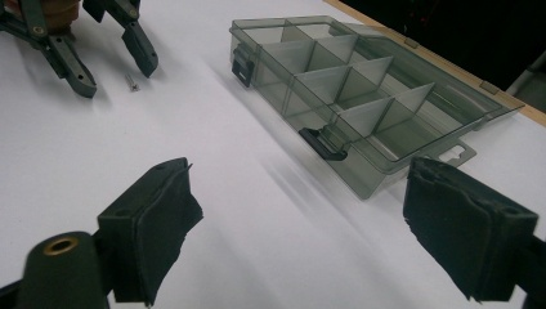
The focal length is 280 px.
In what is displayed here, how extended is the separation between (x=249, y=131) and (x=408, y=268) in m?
0.142

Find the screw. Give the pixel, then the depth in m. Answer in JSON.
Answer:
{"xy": [131, 81], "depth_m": 0.236}

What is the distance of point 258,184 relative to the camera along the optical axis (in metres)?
0.187

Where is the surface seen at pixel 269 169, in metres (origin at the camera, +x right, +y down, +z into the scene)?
(-0.002, 0.011, 0.198)

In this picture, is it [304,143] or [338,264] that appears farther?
[304,143]

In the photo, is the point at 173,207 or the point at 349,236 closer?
the point at 173,207

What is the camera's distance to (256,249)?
0.155 metres

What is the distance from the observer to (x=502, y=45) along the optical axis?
4.389 feet

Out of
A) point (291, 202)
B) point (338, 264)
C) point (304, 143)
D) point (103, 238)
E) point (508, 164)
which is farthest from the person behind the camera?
point (508, 164)

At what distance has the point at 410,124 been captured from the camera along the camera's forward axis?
0.209 meters

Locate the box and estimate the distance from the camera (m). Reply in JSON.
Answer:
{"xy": [359, 83], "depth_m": 0.237}

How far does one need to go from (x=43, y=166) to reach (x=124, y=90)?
8.7 cm

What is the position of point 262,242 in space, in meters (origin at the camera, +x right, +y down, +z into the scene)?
(-0.006, 0.050, 0.158)

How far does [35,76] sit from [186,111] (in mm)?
121

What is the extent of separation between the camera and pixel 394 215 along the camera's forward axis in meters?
0.190

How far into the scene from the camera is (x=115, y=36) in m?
0.283

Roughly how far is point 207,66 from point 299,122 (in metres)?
0.120

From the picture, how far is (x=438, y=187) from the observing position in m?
0.077

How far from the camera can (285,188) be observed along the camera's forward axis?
0.619 ft
